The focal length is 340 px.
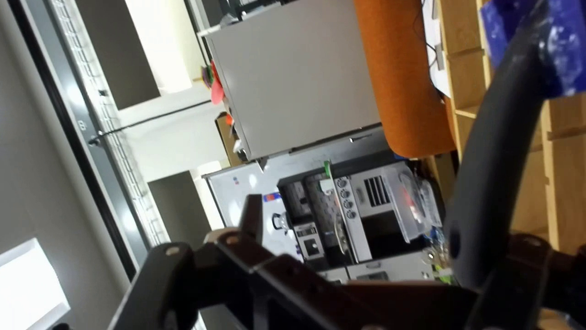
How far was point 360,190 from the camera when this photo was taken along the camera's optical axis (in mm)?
1938

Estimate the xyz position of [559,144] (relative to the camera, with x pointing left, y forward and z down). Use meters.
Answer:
(-0.143, 0.180, -0.012)

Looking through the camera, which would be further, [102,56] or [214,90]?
[102,56]

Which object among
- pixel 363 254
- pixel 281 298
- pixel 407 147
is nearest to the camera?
pixel 281 298

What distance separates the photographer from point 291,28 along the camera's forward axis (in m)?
1.09

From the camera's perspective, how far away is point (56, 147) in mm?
2248

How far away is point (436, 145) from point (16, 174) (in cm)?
222.7

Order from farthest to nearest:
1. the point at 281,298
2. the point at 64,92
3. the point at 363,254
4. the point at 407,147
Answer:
the point at 64,92
the point at 363,254
the point at 407,147
the point at 281,298

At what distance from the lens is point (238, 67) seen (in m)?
1.11

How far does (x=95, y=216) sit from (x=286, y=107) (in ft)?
6.15

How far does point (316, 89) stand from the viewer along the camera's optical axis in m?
1.14

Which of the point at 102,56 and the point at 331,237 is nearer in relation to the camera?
the point at 331,237

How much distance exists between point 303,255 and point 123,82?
6.082 ft

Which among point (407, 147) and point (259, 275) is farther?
point (407, 147)

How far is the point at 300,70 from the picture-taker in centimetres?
112.1

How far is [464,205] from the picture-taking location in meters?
0.11

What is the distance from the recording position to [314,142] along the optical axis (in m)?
1.28

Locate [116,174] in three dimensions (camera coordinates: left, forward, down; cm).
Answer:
(119.2, 227.0, 5.5)

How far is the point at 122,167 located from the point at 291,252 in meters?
1.28

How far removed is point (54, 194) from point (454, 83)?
248.6cm

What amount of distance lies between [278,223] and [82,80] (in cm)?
160.5

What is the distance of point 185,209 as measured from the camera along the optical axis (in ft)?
7.99

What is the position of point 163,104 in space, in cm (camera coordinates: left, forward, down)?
(83.8, 217.5, -40.4)
